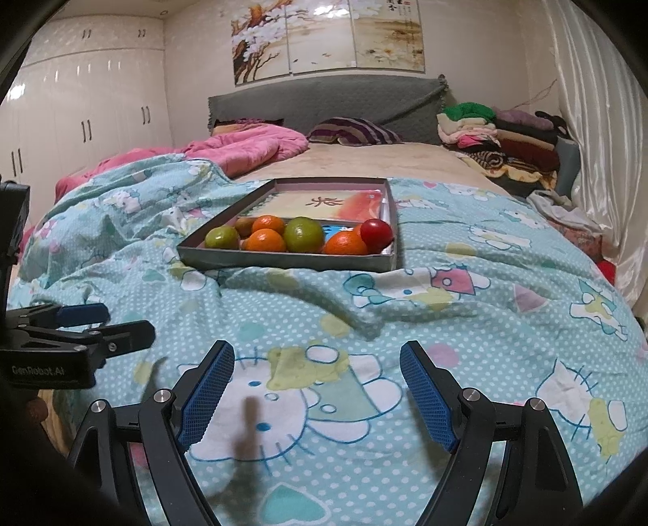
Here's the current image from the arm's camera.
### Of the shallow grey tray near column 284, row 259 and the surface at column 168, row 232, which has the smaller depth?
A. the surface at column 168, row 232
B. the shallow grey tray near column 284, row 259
B.

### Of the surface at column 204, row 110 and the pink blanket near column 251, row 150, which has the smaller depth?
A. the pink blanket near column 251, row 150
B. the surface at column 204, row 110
A.

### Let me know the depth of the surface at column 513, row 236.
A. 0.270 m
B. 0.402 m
A.

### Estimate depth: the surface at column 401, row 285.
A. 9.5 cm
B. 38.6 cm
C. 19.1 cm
C.

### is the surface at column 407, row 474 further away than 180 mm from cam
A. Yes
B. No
B.

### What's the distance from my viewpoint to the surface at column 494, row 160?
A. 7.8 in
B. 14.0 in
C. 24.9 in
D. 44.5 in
D.

